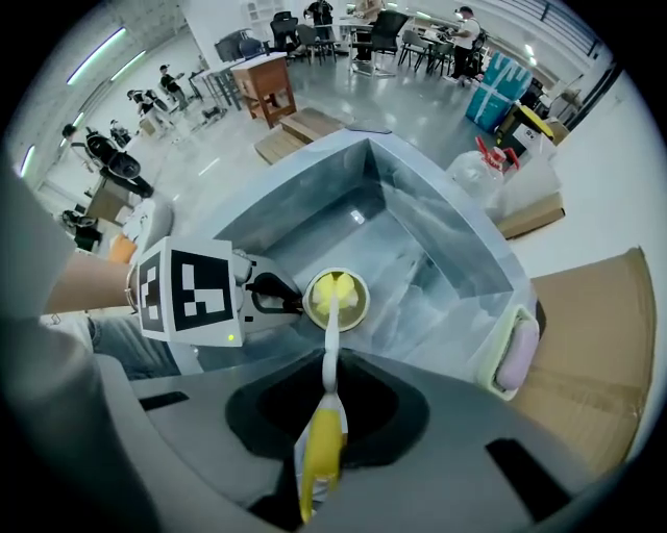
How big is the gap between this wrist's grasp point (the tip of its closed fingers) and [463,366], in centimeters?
17.7

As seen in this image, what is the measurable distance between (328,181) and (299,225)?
10.4cm

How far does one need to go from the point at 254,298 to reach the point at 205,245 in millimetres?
89

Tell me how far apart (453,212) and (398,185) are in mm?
104

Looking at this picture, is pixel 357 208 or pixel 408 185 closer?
pixel 408 185

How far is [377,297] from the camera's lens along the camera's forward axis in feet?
0.932

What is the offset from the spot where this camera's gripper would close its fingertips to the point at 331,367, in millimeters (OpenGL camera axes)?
(6, -15, 8)

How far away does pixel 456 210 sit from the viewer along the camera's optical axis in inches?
6.98

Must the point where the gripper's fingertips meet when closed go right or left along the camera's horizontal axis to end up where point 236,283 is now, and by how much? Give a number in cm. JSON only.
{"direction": "left", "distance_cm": 8.4}

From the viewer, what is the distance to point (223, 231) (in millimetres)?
189

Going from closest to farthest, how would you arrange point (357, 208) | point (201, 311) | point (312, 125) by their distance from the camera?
1. point (201, 311)
2. point (357, 208)
3. point (312, 125)

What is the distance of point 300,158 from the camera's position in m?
0.205

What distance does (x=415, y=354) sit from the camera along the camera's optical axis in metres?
0.245

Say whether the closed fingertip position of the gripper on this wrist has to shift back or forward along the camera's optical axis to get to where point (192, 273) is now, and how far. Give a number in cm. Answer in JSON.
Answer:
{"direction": "back", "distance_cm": 2.1}

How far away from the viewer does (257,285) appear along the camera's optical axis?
183 millimetres

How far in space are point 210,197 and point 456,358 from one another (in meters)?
1.951

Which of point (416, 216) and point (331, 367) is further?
point (416, 216)

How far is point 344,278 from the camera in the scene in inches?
7.52

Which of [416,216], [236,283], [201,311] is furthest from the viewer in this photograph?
[416,216]

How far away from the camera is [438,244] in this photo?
0.825 ft

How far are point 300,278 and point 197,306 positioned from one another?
0.685ft

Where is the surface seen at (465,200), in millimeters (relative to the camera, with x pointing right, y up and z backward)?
(195, 104, -179)

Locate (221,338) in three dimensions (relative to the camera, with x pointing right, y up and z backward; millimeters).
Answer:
(-84, -51, -98)

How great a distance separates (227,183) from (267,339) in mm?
1673

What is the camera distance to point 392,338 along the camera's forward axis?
0.886 ft

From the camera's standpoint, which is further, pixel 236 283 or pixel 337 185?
pixel 337 185

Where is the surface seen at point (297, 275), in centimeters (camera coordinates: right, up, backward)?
(-6.7, -0.9, -29.2)
